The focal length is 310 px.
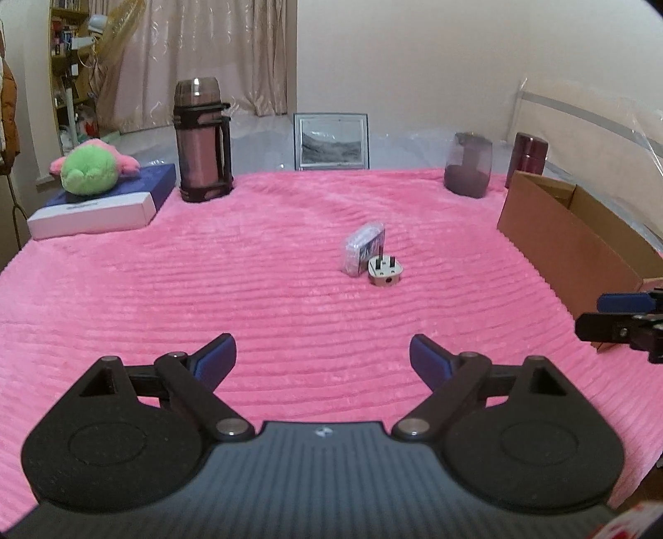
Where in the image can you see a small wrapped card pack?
(365, 249)

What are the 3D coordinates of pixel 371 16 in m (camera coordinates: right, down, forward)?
(0.217, -1.107, 1.052)

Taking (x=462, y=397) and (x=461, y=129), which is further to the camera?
(x=461, y=129)

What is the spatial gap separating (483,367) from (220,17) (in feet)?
7.297

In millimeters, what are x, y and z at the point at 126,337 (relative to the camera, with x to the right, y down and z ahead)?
(-251, 95, 331)

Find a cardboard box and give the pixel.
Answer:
(560, 241)

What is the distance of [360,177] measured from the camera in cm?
76.8

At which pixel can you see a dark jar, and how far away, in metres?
(468, 166), 0.691 metres

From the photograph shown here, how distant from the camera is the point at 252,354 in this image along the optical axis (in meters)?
0.330

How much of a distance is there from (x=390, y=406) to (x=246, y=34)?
2121 millimetres

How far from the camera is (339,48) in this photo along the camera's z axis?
1.128 meters

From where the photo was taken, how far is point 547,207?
409mm

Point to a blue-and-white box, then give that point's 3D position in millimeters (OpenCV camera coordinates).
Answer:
(100,207), at (-472, -117, 525)

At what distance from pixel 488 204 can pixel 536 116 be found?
1.114m

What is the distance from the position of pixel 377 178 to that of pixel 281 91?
139.1cm

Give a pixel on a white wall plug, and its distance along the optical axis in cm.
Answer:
(385,272), 43.4 cm

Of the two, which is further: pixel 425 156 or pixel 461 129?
pixel 461 129

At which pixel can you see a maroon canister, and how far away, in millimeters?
[531, 158], 717 millimeters

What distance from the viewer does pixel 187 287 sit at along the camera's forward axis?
418 mm

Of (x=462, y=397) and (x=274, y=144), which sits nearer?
(x=462, y=397)

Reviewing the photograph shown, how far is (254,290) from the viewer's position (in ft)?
1.372

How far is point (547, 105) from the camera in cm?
113.9

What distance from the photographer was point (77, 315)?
34.9 centimetres
